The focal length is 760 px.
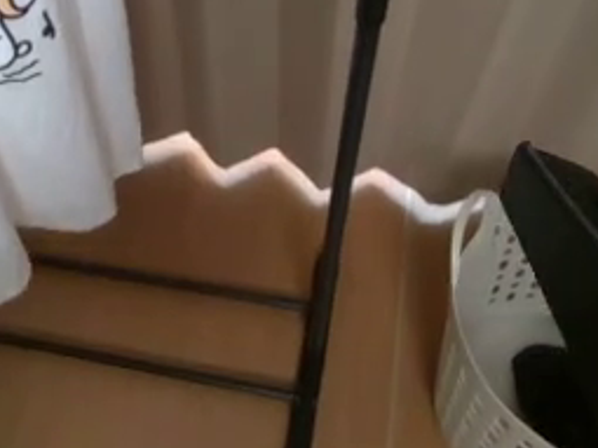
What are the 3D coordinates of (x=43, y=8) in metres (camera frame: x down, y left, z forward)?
(-0.222, 0.261, 0.745)

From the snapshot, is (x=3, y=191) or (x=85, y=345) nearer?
(x=3, y=191)

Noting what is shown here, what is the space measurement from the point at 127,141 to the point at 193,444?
0.523 meters

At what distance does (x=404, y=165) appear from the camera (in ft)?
4.810

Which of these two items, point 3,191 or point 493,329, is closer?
point 3,191

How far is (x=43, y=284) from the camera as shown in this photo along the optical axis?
136.0cm

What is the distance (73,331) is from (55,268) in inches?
5.49

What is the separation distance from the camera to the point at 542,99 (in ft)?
4.096

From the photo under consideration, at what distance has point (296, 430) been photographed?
122.2 cm

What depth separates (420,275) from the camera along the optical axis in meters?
1.423

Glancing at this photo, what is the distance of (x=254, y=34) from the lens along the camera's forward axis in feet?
4.071

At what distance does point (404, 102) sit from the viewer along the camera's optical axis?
134.0cm

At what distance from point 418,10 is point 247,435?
0.714 metres

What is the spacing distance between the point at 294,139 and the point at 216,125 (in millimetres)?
161

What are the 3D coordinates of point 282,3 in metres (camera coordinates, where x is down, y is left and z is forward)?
(-0.349, 0.027, 1.205)

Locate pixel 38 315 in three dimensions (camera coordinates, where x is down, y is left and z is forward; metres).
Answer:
(0.167, 0.470, 1.327)

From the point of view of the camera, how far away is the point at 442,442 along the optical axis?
1258mm

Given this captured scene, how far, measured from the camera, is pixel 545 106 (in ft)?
4.142

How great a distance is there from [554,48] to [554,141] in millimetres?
202

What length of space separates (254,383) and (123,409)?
8.80 inches
